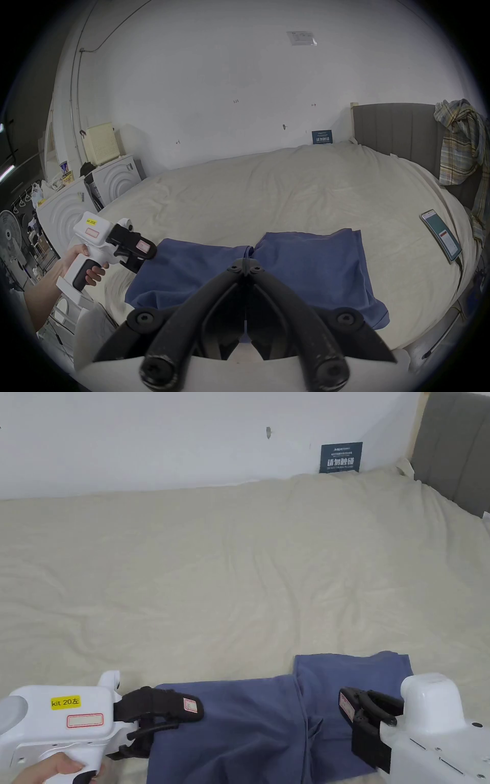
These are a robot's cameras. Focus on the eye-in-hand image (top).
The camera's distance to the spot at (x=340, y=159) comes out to 58 cm.
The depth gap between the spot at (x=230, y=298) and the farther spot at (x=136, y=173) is 125 cm.
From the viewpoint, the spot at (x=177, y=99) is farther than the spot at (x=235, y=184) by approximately 47 cm.
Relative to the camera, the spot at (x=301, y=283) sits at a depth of 16 cm.
